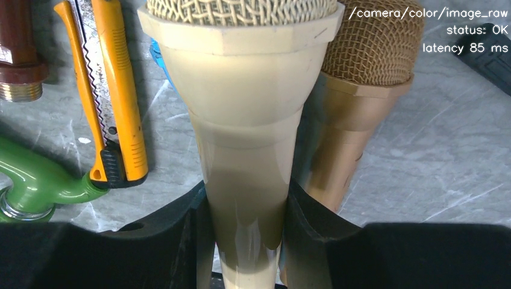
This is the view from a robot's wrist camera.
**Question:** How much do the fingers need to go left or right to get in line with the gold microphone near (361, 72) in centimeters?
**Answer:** I'd say 4.7cm right.

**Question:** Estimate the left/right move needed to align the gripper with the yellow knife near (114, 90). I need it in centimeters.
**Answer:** I'd say 7.4cm left.

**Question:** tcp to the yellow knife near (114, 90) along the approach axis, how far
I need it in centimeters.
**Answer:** Estimated 3.2cm.

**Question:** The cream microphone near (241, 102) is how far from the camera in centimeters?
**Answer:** Close to 7.2cm.

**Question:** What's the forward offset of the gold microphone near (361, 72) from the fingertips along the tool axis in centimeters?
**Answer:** Roughly 0.8cm.

